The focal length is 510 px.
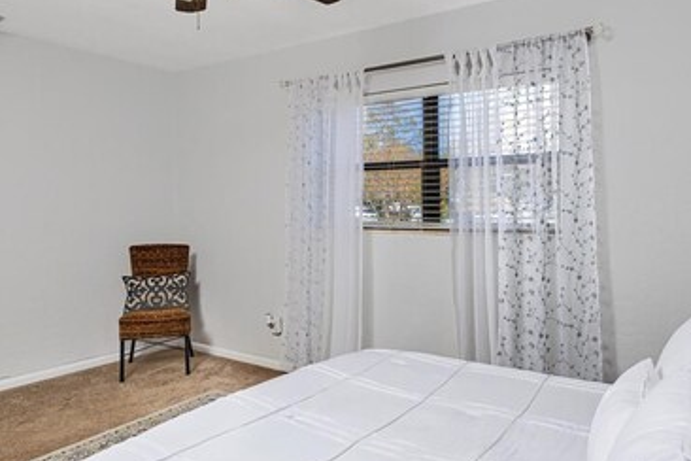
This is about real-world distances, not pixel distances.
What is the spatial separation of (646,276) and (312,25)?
8.35 ft

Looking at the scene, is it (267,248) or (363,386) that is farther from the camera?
(267,248)

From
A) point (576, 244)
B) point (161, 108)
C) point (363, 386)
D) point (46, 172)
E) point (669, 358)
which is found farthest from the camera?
point (161, 108)

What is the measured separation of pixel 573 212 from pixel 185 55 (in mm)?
3137

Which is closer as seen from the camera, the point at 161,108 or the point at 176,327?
the point at 176,327

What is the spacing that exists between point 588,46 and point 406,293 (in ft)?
5.90

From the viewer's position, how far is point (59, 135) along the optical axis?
3.78 metres

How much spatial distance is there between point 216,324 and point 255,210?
43.1 inches

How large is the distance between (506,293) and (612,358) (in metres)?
0.62

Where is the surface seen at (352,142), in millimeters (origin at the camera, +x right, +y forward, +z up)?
(28, 3658, 622)

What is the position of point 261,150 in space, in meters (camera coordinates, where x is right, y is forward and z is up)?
(-0.71, 4.13, 0.65)

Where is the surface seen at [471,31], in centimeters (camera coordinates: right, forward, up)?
(76, 325, 123)

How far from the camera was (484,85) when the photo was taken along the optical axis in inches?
124

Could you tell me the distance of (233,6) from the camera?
3.14m

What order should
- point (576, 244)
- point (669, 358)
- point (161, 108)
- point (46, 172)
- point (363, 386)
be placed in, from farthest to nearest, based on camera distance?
point (161, 108) > point (46, 172) > point (576, 244) > point (363, 386) > point (669, 358)

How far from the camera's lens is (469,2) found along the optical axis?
3211 millimetres

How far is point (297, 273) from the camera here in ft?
12.7

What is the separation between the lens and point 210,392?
134 inches

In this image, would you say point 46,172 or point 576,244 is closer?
point 576,244

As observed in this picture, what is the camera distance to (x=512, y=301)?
3053 millimetres

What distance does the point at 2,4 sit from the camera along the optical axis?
2955 mm

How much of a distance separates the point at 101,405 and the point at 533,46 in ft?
11.3

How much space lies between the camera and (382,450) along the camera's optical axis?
4.65 ft
